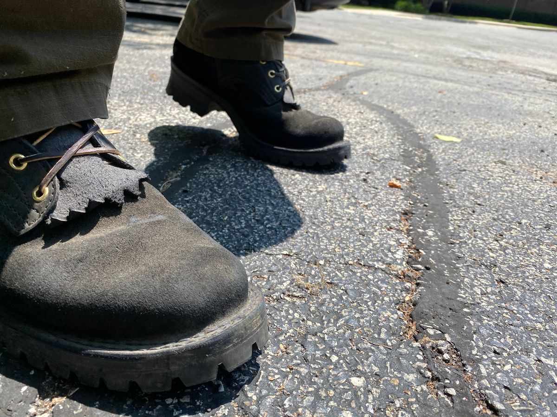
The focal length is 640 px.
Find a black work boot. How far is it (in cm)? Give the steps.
Location: (256, 107)
Edges: (171, 59), (347, 157)
Apparent size = √((347 - 171)² + (157 - 59)²) = 201 px
Physical size ≈ 26.7 cm
Depth = focal length · physical size / apparent size = 640 · 26.7 / 201 = 85.0 cm
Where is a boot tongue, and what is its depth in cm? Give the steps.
Location: (87, 177)
Edges: (38, 143), (123, 201)
Apparent size = √((123 - 38)² + (201 - 143)²) = 103 px
Physical size ≈ 9.0 cm
Depth = focal length · physical size / apparent size = 640 · 9.0 / 103 = 55.9 cm
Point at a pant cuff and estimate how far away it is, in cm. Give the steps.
Location: (236, 47)
Edges: (176, 38), (283, 51)
Apparent size = √((283 - 176)² + (51 - 38)²) = 108 px
Physical size ≈ 14.2 cm
Depth = focal length · physical size / apparent size = 640 · 14.2 / 108 = 84.1 cm
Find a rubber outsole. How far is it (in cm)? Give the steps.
Location: (248, 140)
Edges: (167, 85), (340, 161)
Apparent size = √((340 - 167)² + (161 - 85)²) = 189 px
Physical size ≈ 25.4 cm
Depth = focal length · physical size / apparent size = 640 · 25.4 / 189 = 86.0 cm
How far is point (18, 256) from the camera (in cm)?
53.8
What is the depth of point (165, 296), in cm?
52.1
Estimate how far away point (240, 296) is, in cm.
54.0
